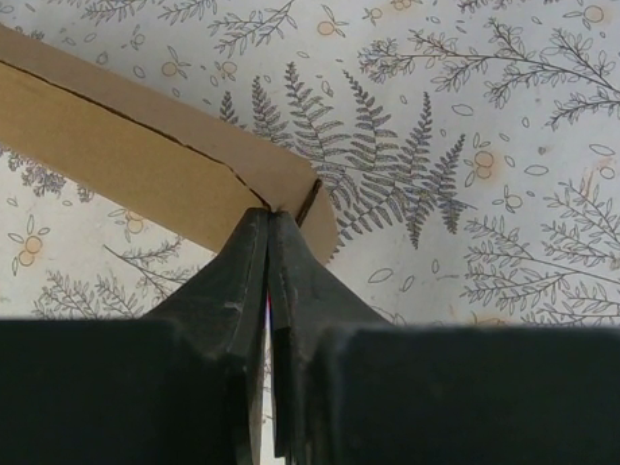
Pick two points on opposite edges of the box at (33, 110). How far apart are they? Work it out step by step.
Physical span ~ 3.6 cm
Opposite edges: (16, 150), (61, 50)
Span in pixels = sqrt((61 - 16)**2 + (150 - 50)**2) = 110 px
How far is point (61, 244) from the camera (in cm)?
31.0
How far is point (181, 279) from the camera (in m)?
0.30
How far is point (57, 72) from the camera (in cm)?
18.2
